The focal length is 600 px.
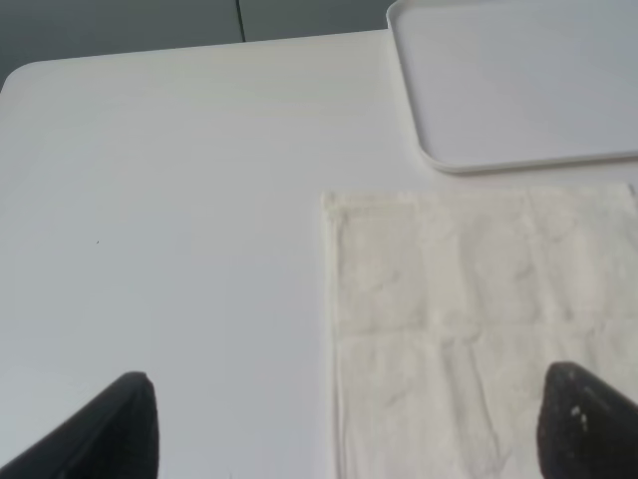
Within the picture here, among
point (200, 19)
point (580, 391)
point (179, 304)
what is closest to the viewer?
point (580, 391)

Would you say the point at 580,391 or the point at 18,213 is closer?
the point at 580,391

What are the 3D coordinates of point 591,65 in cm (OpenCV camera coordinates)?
(26.9, -16.9, 60.5)

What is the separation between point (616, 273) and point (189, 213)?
0.34 m

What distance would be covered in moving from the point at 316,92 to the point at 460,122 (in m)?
0.14

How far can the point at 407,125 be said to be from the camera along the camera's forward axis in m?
0.57

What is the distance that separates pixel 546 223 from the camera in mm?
488

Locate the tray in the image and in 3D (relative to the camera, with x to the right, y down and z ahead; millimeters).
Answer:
(518, 90), at (192, -140, 588)

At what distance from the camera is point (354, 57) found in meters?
0.63

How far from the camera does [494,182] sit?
1.706 feet

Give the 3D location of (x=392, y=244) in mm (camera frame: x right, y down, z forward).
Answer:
(58, 7, 479)

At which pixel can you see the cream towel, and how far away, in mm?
(478, 330), 426 mm

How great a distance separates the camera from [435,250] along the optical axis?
472 mm

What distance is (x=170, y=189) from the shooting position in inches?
20.76

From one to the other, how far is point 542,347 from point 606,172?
0.635 ft

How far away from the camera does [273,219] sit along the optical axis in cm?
50.4

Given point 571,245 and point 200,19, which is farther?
point 200,19

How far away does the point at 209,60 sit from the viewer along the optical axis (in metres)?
0.64

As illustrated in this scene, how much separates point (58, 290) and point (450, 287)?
29.6 cm
